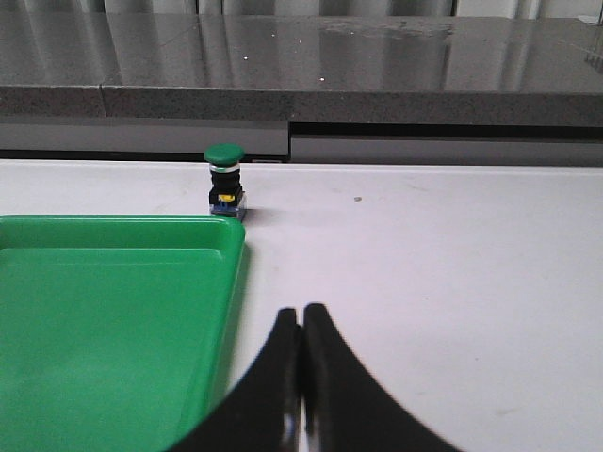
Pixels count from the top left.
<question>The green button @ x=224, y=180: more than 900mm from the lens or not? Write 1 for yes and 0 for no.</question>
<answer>0</answer>
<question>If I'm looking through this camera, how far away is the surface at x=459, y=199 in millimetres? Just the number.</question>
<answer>518</answer>
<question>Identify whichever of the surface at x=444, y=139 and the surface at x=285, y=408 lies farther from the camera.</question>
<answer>surface at x=444, y=139</answer>
